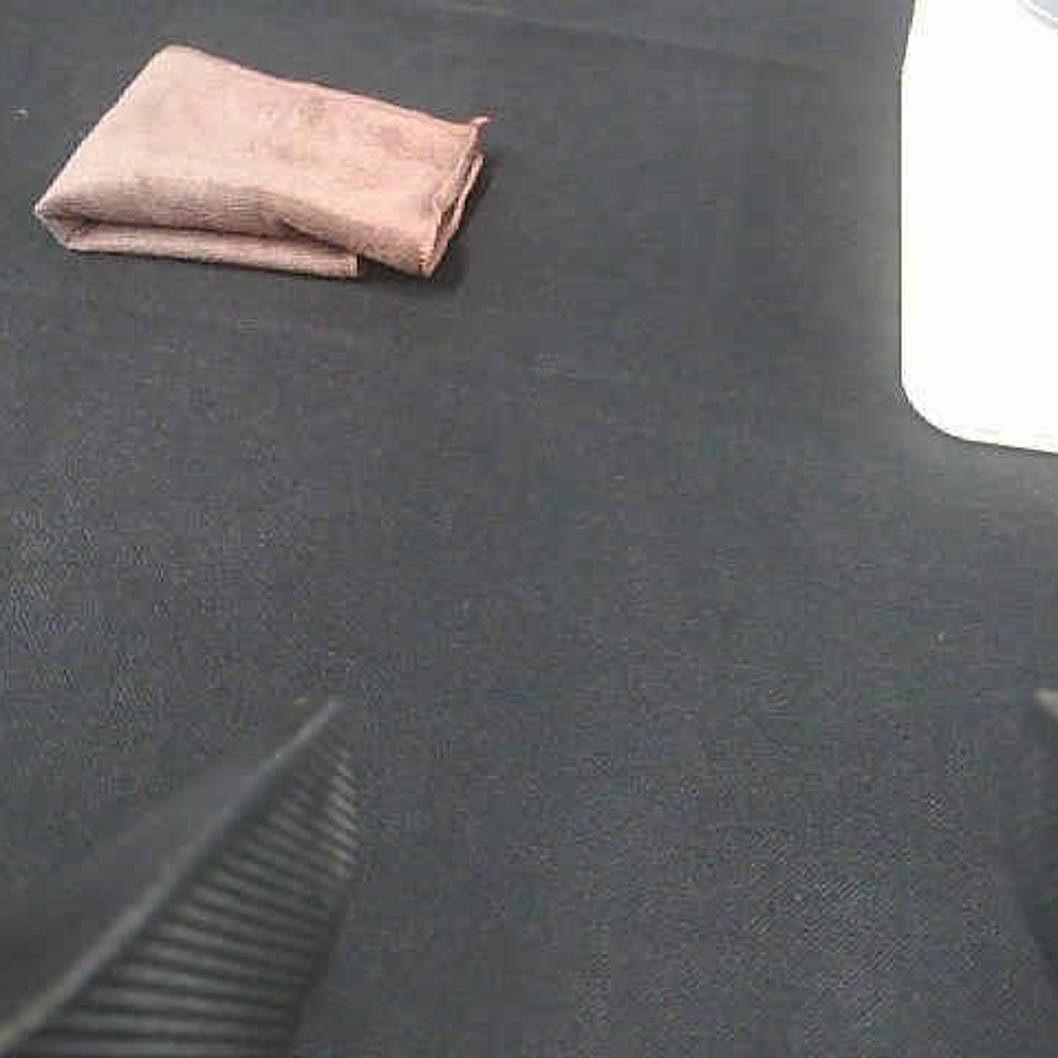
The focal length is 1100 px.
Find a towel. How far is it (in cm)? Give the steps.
Location: (263, 166)
Endpoints: (80, 143), (475, 185)
Span in pixels = sqrt((475 - 80)^2 + (185 - 143)^2) = 397 px
Real span ≈ 15.2 cm
Distance from the camera = focal length * real span / span in pixels = 1100 * 15.2 / 397 = 42.1 cm
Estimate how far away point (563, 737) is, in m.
0.346
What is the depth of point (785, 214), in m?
0.498
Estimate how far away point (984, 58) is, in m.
0.331
